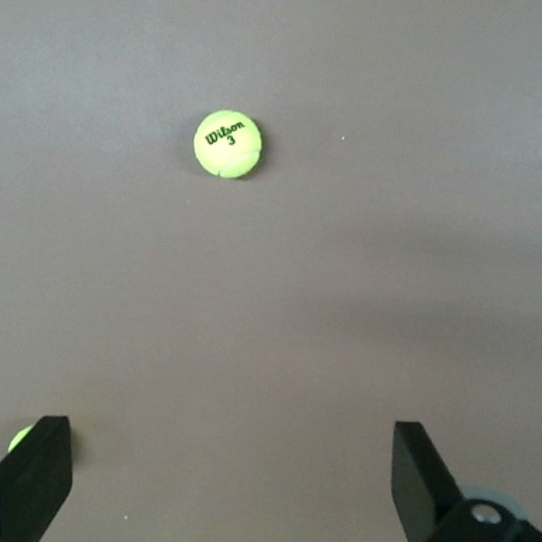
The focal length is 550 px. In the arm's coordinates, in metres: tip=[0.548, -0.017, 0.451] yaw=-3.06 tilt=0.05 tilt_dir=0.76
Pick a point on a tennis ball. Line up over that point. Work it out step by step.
Tennis ball: at (226, 140)
Where the gripper would land: (275, 250)
Offset right in the picture ≈ -0.044 m
Offset up in the picture ≈ 0.119 m
Picture right, in the arm's axes = (cos(yaw), sin(yaw)) = (cos(-3.06), sin(-3.06)) = (-0.997, -0.082)
Picture up, in the arm's axes = (-sin(yaw), cos(yaw)) = (0.082, -0.997)
Move = offset right × picture right + offset up × picture up = -0.044 × (-0.997, -0.082) + 0.119 × (0.082, -0.997) = (0.054, -0.115) m
Target = tip + move = (0.548, -0.017) + (0.054, -0.115) = (0.602, -0.132) m
Distance to move = √(0.054² + (-0.115)²) = 0.127 m
Lined up already (within 0.02 m)? 0.127 ≥ 0.02, so no
